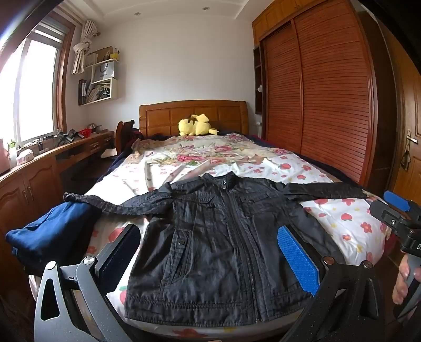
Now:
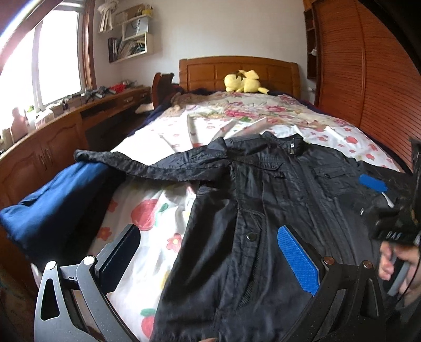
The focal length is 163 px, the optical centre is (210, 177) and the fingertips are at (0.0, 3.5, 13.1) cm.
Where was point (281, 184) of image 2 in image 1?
[211, 211]
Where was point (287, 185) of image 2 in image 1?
[215, 212]
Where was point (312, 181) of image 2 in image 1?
[236, 207]
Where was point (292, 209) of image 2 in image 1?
[214, 227]
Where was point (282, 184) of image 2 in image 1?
[211, 212]
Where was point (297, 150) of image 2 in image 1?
[229, 185]
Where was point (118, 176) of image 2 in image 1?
[97, 213]
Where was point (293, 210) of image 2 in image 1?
[214, 227]
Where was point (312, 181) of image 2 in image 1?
[235, 207]
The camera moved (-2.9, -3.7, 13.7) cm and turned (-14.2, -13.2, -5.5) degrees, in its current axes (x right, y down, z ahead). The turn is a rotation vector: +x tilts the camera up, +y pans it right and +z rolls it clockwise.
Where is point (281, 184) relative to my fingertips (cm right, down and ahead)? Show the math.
In image 1: (211, 211)
Lens distortion: too large to triangulate
Depth by eye ≈ 23.2 cm
Right of the camera ≈ 11.0 cm
Down from the camera ≈ 1.0 cm
From the fingertips = (right, down, depth) − fingertips = (11.0, 1.0, 23.2) − (0.0, 3.5, 13.1) = (11.0, -2.5, 10.1) cm
Is that point where the fingertips would close? no
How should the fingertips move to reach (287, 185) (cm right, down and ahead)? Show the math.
In image 1: (215, 212)
Lens distortion: too large to triangulate
Depth by eye ≈ 22.8 cm
Right of the camera ≈ 11.8 cm
Down from the camera ≈ 1.2 cm
From the fingertips = (right, down, depth) − fingertips = (11.8, 1.2, 22.8) − (0.0, 3.5, 13.1) = (11.8, -2.3, 9.7) cm
Is that point where the fingertips would close? no
